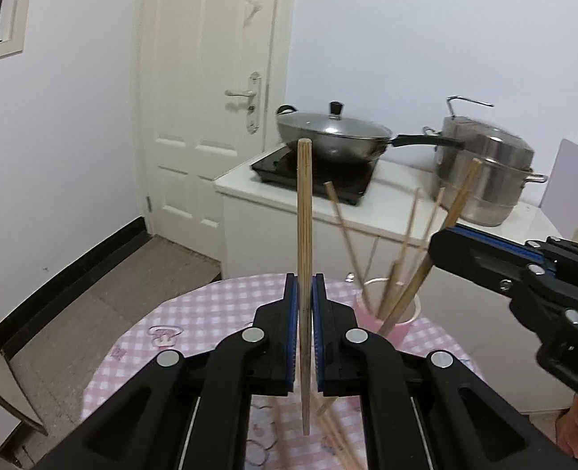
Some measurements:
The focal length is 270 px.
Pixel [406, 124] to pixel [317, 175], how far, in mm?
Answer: 450 mm
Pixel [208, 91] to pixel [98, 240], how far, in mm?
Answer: 1089 mm
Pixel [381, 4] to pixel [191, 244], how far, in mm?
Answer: 1557 mm
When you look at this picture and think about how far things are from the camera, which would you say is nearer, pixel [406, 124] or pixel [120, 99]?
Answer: pixel [406, 124]
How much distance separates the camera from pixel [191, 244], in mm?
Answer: 1608 mm
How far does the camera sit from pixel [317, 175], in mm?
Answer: 629 mm
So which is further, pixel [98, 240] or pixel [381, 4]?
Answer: pixel [98, 240]
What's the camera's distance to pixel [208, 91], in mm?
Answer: 1057 mm
